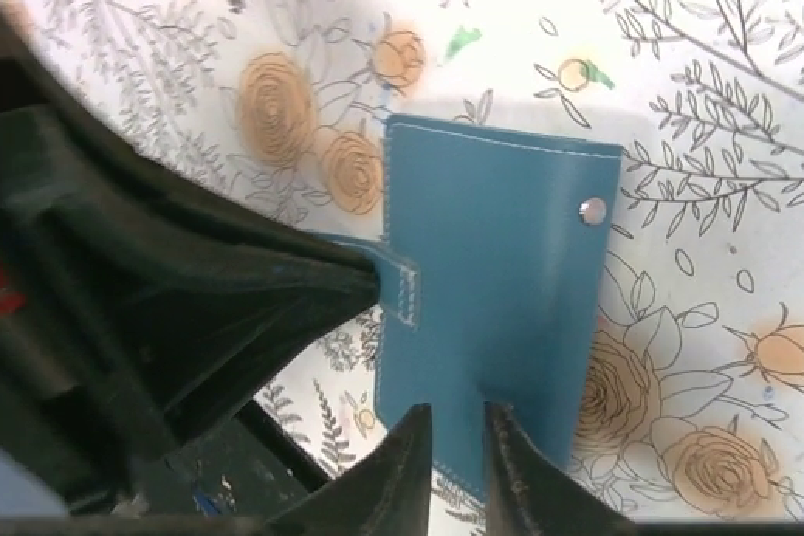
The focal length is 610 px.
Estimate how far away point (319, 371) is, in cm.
23.9
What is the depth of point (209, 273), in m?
0.135
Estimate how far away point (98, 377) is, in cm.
12.7
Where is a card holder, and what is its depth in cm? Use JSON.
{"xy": [487, 257], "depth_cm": 16.2}
